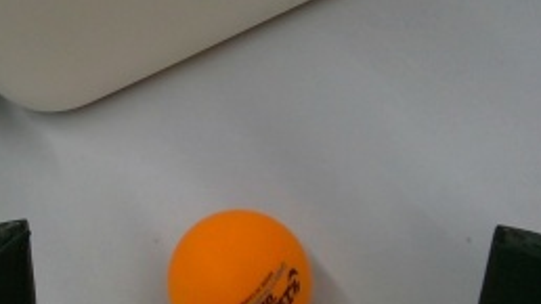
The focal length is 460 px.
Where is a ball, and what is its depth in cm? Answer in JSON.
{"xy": [242, 284], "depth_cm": 11.1}
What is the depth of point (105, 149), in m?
0.19
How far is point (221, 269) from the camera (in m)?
0.11
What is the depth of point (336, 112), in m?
0.19
